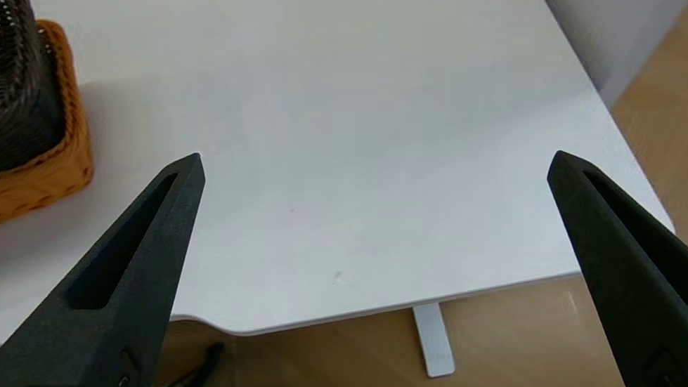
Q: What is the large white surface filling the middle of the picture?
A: It is a white tabletop.
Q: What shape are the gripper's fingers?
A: Long and tapered, narrowing towards the tip
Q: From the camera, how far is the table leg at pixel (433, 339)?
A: Around 113.4 cm
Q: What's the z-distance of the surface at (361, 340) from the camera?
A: Around 115.2 cm
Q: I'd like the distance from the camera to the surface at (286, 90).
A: Around 51.2 cm
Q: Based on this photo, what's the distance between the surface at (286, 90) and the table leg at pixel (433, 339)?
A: Around 83.6 cm
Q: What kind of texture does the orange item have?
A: It has a woven texture with a braided-looking rim.
